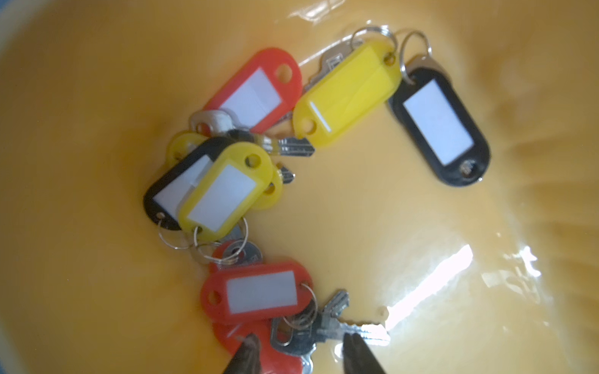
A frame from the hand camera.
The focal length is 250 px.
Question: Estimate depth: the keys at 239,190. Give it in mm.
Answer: 101 mm.

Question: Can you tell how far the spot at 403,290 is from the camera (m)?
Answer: 0.111 m.

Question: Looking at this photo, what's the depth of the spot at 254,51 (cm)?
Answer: 10.3 cm.

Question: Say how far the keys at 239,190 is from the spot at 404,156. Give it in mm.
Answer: 69 mm.

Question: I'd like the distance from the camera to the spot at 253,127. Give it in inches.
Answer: 4.1 in.

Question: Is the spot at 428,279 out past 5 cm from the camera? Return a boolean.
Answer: True

